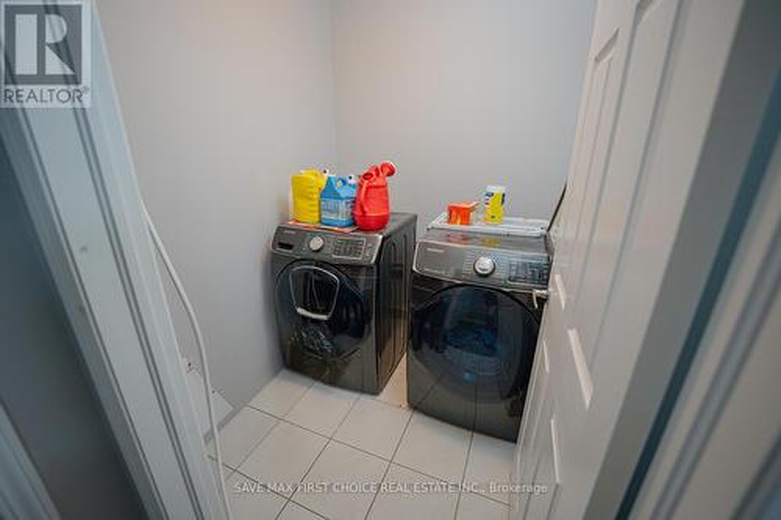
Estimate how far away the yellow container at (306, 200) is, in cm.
164.8
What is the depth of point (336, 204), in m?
1.605
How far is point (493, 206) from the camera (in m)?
1.612
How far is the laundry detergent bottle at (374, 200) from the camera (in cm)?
155.7
